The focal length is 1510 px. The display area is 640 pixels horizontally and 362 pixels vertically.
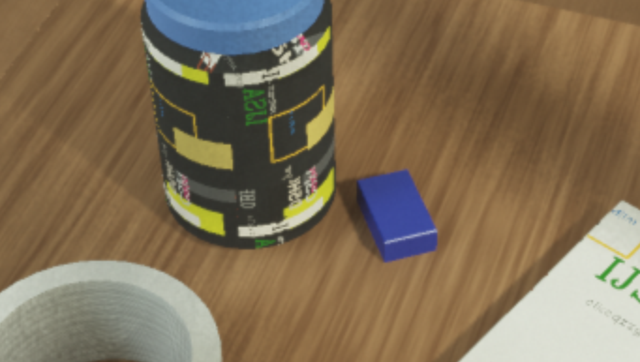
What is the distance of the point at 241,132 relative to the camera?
23.46 inches

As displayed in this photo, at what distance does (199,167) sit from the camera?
24.22 inches

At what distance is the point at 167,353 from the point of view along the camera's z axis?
23.43 inches

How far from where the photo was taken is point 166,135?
61.9 cm

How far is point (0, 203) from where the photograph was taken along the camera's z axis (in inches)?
26.55

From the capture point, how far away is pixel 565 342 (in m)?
0.59
